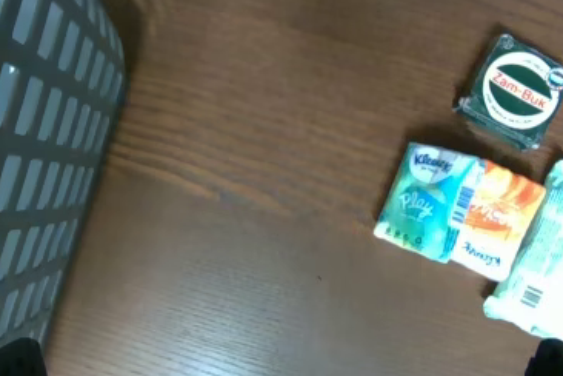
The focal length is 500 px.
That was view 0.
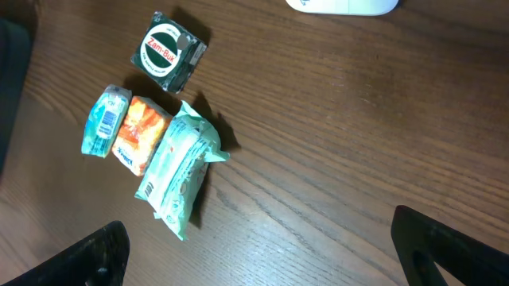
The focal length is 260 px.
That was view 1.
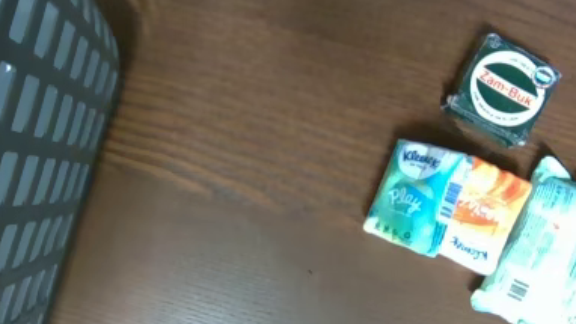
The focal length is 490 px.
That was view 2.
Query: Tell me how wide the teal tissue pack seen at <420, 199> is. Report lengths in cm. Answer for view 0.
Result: approx. 5 centimeters
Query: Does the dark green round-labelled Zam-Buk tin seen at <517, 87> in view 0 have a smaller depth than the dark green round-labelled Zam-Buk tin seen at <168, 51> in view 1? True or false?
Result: false
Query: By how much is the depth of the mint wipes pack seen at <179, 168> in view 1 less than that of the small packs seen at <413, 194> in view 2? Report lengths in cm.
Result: 10 centimeters
